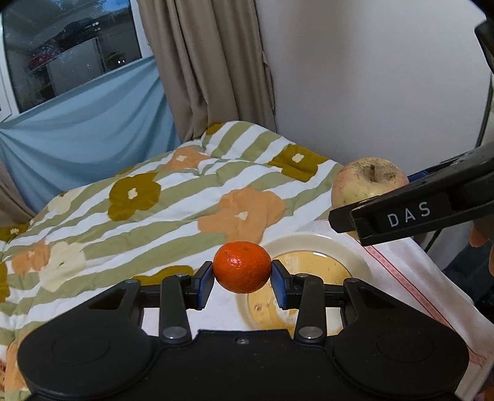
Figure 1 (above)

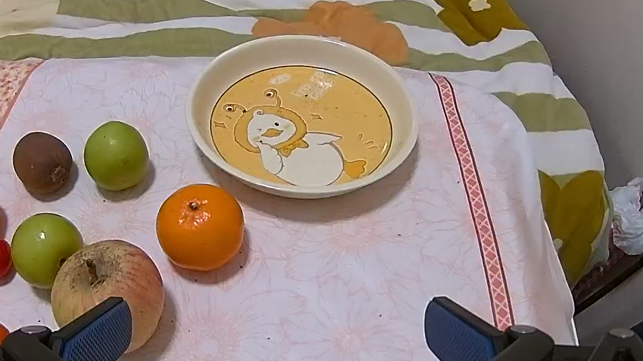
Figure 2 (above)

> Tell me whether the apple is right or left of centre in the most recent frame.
left
